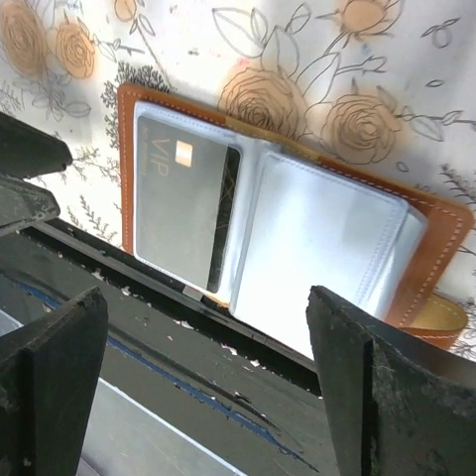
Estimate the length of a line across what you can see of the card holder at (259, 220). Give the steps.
Real size: about 17.1 cm
Edges: (122, 179), (461, 310)
Size in pixels = sqrt((461 - 122)^2 + (310 - 179)^2) = 363 px
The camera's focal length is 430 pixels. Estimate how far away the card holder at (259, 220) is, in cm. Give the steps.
Depth = focal length * real size / size in pixels = 430 * 17.1 / 363 = 20.3 cm
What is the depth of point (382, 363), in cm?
8.6
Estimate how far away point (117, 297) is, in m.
0.302
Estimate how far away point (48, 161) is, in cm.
22.4
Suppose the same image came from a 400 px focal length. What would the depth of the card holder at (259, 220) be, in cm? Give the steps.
Depth = focal length * real size / size in pixels = 400 * 17.1 / 363 = 18.8 cm
